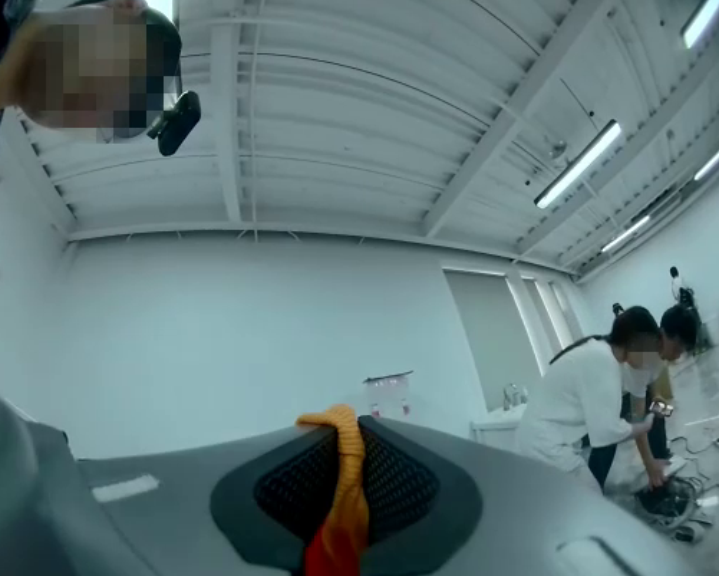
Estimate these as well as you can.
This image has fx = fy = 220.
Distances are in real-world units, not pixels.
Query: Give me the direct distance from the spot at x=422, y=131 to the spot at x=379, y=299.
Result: 142.1 cm
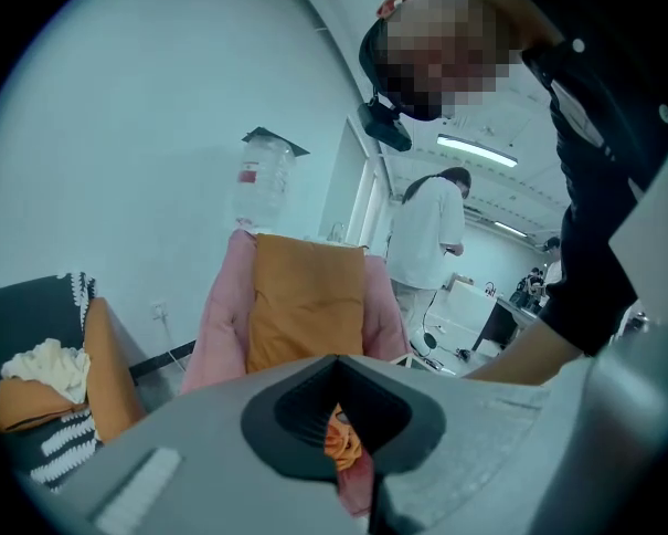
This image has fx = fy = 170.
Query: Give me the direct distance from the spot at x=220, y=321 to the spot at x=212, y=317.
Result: 2.1 cm
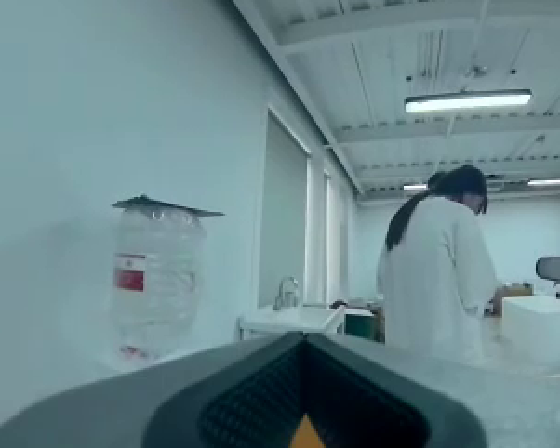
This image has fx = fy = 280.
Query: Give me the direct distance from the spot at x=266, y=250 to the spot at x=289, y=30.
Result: 170.9 cm
